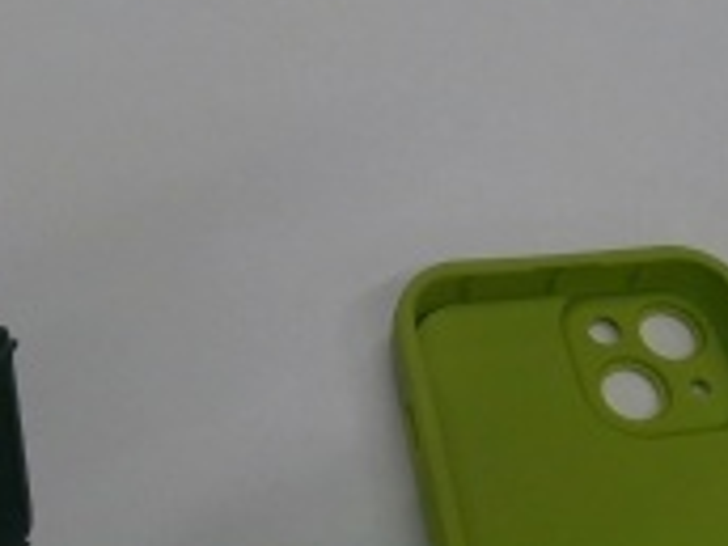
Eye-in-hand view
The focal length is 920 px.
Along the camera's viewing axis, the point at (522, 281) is 19 cm out.
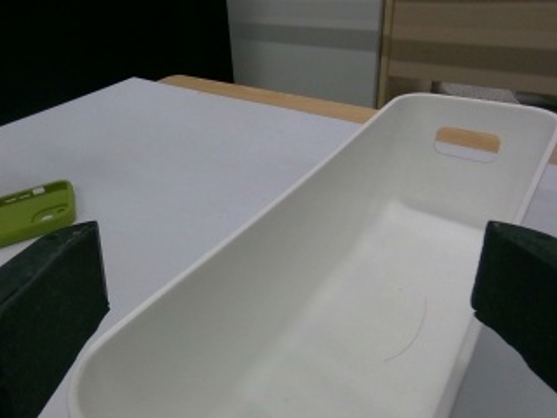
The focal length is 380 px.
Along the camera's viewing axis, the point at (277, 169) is 39 cm out.
